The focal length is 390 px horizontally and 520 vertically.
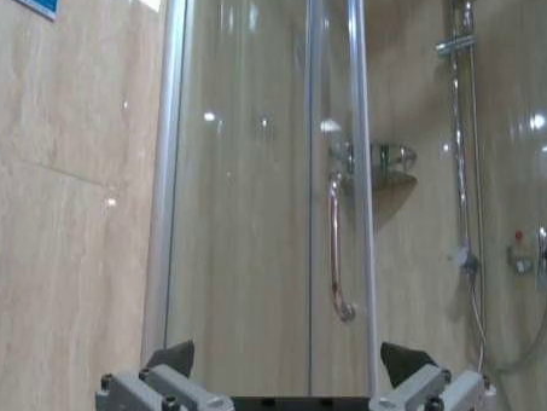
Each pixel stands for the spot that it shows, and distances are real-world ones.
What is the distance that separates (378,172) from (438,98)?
0.275m

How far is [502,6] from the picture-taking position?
123.1 centimetres

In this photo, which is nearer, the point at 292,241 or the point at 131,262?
the point at 292,241

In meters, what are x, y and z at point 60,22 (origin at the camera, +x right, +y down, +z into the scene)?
(-0.399, -0.256, 0.731)

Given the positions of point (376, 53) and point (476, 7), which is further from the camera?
point (376, 53)

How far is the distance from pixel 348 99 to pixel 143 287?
490mm

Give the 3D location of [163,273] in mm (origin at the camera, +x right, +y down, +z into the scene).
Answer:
(-223, 103, 781)

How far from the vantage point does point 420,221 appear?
1.313m

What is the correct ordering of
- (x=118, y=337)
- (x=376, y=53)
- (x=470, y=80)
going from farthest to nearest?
1. (x=376, y=53)
2. (x=470, y=80)
3. (x=118, y=337)

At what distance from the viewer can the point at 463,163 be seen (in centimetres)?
124.6

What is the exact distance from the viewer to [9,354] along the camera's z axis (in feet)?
1.992

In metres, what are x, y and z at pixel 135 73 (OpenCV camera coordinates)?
(-0.295, -0.211, 0.836)

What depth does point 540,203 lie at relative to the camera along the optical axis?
3.565 ft

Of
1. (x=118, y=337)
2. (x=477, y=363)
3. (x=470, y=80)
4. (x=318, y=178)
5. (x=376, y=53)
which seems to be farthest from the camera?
(x=376, y=53)

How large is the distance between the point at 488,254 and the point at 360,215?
801 millimetres

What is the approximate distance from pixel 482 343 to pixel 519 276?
0.174 m

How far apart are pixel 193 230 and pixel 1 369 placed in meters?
0.364

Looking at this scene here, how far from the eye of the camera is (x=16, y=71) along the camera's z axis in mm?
666

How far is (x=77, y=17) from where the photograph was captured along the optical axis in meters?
0.756

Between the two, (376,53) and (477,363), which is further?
(376,53)

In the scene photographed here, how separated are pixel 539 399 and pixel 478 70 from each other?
74.0cm

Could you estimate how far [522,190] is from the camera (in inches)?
44.28

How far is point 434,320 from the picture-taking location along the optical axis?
121.9cm
